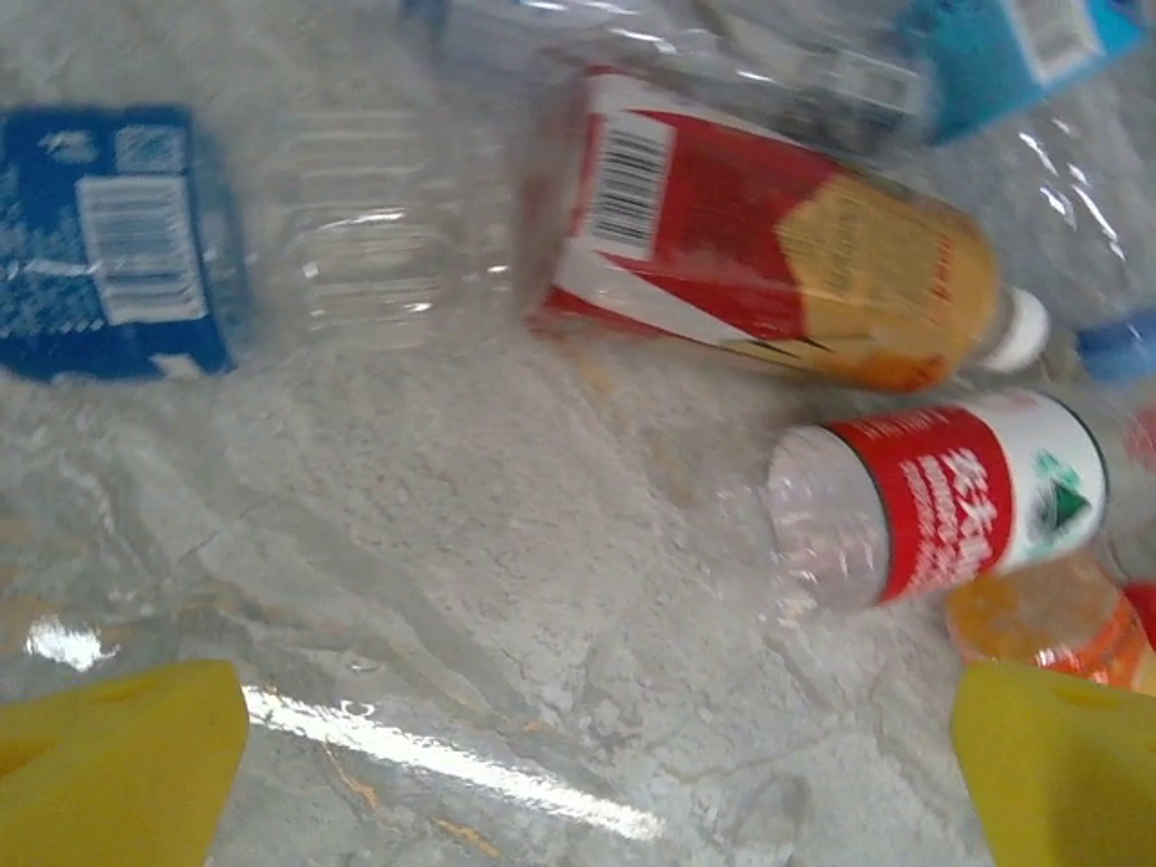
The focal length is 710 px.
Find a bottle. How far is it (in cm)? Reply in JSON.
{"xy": [900, 504], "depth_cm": 20.6}
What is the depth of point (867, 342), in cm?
21.0
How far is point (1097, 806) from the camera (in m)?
0.068
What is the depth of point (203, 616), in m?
0.209
